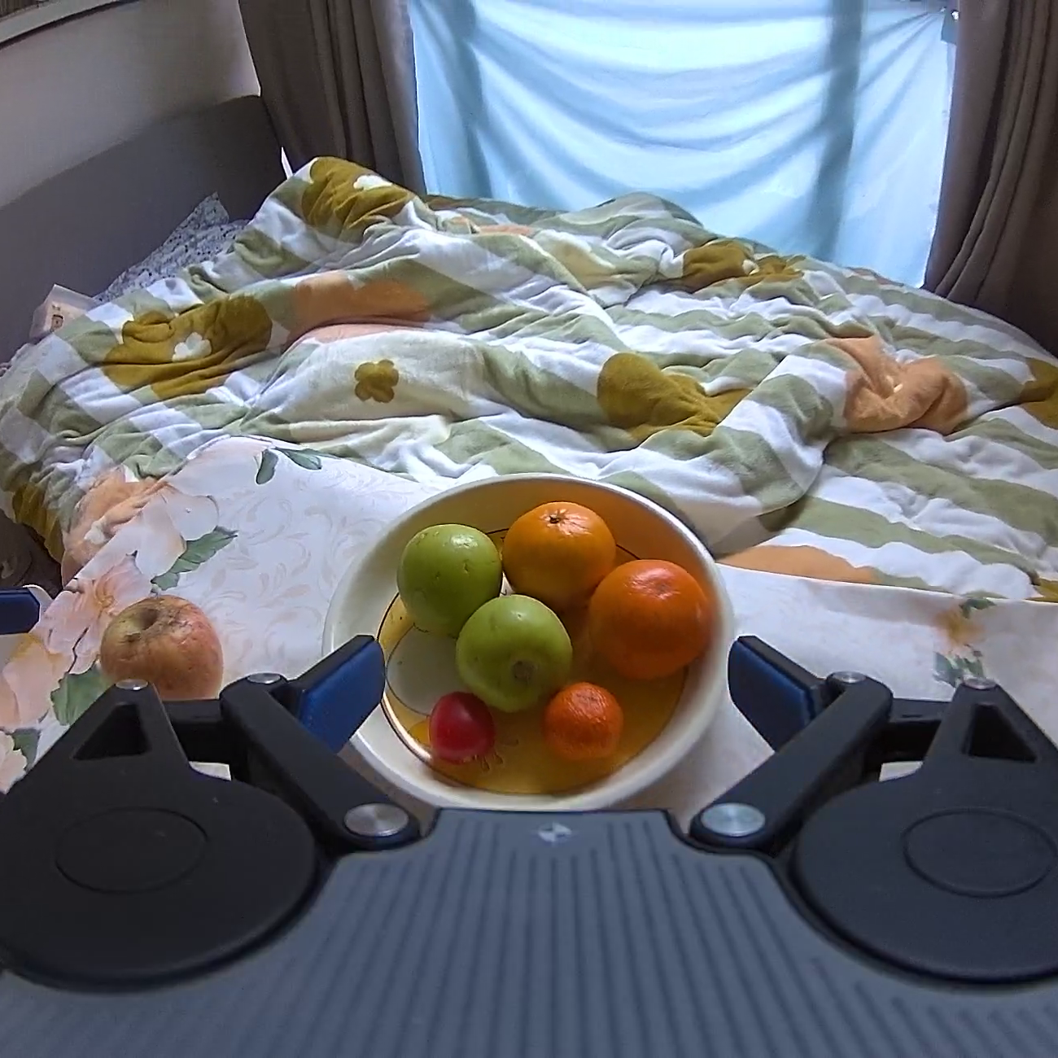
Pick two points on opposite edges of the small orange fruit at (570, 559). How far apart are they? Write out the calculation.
Actual size ≈ 5.3 cm
Edges: (510, 529), (604, 576)
Size in the image = √((604 - 510)² + (576 - 529)²) = 105 px
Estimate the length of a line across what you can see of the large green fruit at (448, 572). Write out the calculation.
Actual size ≈ 5.4 cm
Edges: (408, 611), (486, 536)
Size in the image = √((486 - 408)² + (611 - 536)²) = 108 px
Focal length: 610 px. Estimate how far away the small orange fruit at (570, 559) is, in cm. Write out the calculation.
Depth = focal length × actual size / size in the image = 610 × 5.3 / 105 = 30.8 cm
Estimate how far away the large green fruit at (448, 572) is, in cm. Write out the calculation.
Depth = focal length × actual size / size in the image = 610 × 5.4 / 108 = 30.5 cm
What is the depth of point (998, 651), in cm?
27.6
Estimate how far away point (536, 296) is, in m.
0.900
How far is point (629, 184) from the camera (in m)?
1.338
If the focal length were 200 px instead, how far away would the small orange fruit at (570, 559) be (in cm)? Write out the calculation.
Depth = focal length × actual size / size in the image = 200 × 5.3 / 105 = 10.1 cm
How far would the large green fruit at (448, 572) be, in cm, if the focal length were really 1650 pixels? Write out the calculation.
Depth = focal length × actual size / size in the image = 1650 × 5.4 / 108 = 82.5 cm
